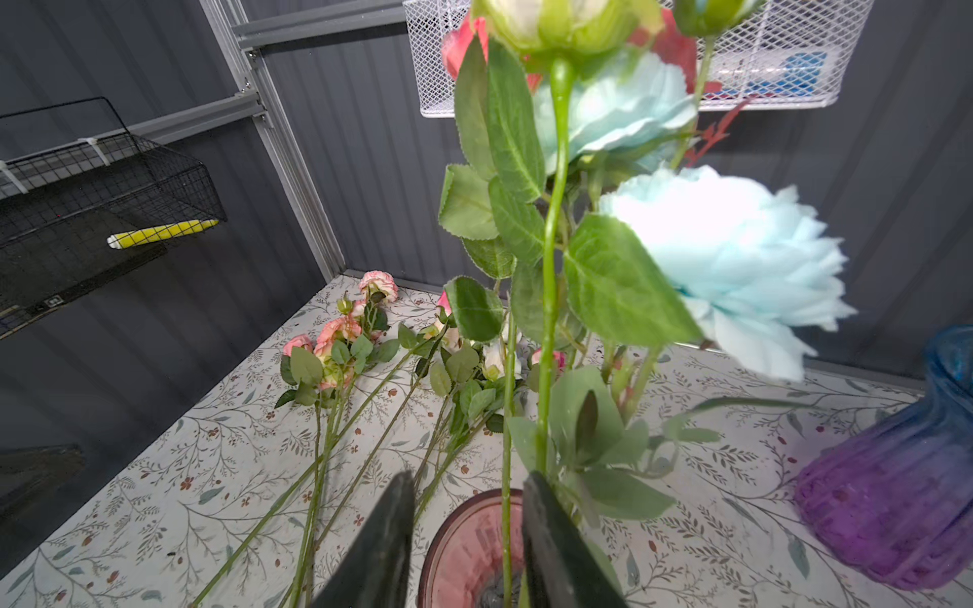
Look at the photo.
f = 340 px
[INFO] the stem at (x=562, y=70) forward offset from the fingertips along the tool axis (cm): 6.9
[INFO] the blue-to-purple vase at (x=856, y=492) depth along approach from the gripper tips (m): 0.133
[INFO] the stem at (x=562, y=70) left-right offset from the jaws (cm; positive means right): 3.3
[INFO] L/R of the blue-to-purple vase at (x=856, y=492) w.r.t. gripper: right
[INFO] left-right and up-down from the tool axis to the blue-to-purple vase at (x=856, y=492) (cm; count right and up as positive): [35.0, -19.6]
